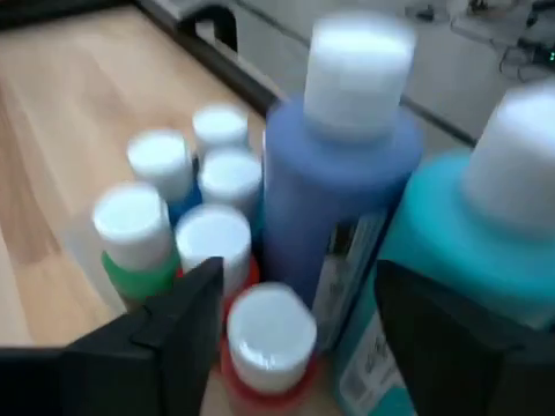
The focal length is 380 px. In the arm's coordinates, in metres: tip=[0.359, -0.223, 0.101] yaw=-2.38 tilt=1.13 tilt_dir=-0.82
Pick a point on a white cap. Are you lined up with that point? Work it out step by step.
White cap: pixel (272, 328)
Spot straight below the gripper: (297, 310)
Offset right in the picture ≈ -0.008 m
Offset up in the picture ≈ -0.006 m
Picture right, in the arm's axes = (cos(yaw), sin(yaw)) = (cos(-2.38), sin(-2.38)) = (-0.724, -0.690)
Picture up, in the arm's axes = (-sin(yaw), cos(yaw)) = (0.690, -0.724)
Move = offset right × picture right + offset up × picture up = -0.008 × (-0.724, -0.690) + (-0.006) × (0.690, -0.724) = (0.002, 0.010) m
Target = tip + move = (0.359, -0.223) + (0.002, 0.010) = (0.361, -0.213) m
Length of the move = √(0.002² + 0.010²) = 0.010 m
Lined up (within 0.02 m)? 0.010 < 0.02, so yes
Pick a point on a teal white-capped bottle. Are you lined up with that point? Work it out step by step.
Teal white-capped bottle: pixel (498, 231)
Spot straight below the gripper: (297, 310)
Offset right in the picture ≈ 0.042 m
Offset up in the picture ≈ -0.007 m (measured in the arm's xy plane; from this camera angle, the point appears above the landing spot)
Picture right, in the arm's axes = (cos(yaw), sin(yaw)) = (cos(-2.38), sin(-2.38)) = (-0.724, -0.690)
Picture up, in the arm's axes = (-sin(yaw), cos(yaw)) = (0.690, -0.724)
Move = offset right × picture right + offset up × picture up = 0.042 × (-0.724, -0.690) + (-0.007) × (0.690, -0.724) = (-0.035, -0.024) m
Target = tip + move = (0.359, -0.223) + (-0.035, -0.024) = (0.324, -0.247) m
Length of the move = √((-0.035)² + (-0.024)²) = 0.042 m
Lined up (within 0.02 m)? 0.042 ≥ 0.02, so no
